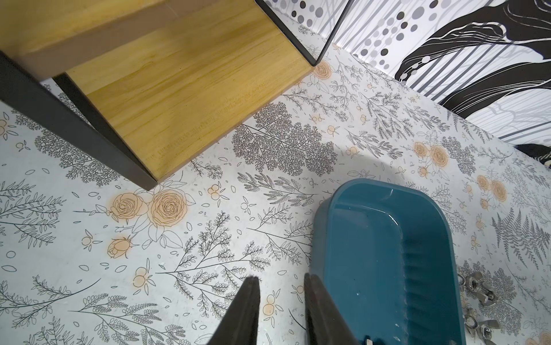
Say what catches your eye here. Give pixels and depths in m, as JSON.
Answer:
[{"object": "yellow wooden shelf rack", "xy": [184, 89], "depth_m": 0.246}, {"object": "box", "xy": [387, 239], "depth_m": 0.275}, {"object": "loose nuts", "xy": [477, 287], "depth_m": 0.296}]

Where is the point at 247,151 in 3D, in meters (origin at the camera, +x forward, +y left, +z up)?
(0.258, 0.041, 0.027)

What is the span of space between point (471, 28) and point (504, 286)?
387 mm

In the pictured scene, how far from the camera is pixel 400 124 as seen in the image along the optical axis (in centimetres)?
34.3

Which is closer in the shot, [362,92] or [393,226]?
[393,226]

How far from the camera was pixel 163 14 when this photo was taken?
88mm

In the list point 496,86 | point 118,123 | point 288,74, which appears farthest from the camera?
point 496,86

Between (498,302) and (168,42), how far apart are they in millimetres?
606

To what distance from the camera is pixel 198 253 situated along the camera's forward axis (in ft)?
0.704

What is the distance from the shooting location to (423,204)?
0.238 meters

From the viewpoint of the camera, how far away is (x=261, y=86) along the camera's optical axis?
27.6cm

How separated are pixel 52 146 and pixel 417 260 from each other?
44.5 cm

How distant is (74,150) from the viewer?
0.209 m

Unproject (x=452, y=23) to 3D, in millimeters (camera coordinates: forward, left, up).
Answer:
(296, -267, 216)

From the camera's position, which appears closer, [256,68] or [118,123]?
[118,123]

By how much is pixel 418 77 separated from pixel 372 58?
97 millimetres

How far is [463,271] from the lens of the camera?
0.301 meters

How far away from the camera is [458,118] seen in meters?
0.389
